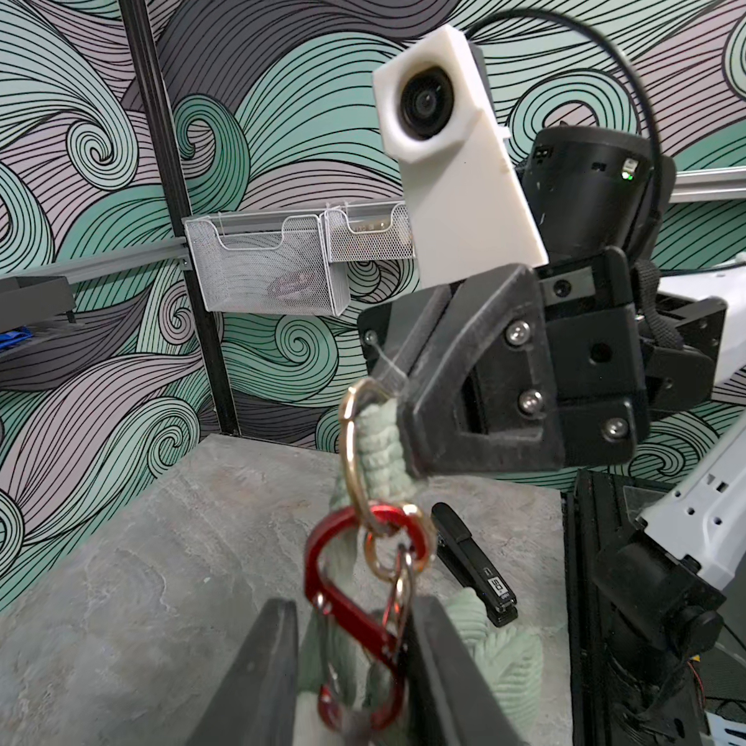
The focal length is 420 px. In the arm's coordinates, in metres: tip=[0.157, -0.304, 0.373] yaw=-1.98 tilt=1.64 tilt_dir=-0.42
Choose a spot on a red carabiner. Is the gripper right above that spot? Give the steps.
Red carabiner: pixel (331, 602)
Spot straight below the gripper: (351, 617)
Gap right in the picture: about -0.002 m
Gap up in the picture: about -0.010 m, after correcting for the viewing angle (in raw pixels, the point is above the landing spot)
Picture right, in the arm's axes = (cos(yaw), sin(yaw)) = (cos(-1.98), sin(-1.98)) = (-0.398, -0.917)
Picture up, in the arm's axes = (-sin(yaw), cos(yaw)) = (0.917, -0.398)
Move = gap right * picture right + gap up * picture up = -0.002 * (-0.398, -0.917) + (-0.010) * (0.917, -0.398) = (-0.008, 0.006) m
Target = tip + move = (0.157, -0.304) + (-0.008, 0.006) = (0.149, -0.298) m
Distance to move = sqrt((-0.008)^2 + 0.006^2) = 0.010 m
Lined up (within 0.02 m)? 0.010 < 0.02, so yes
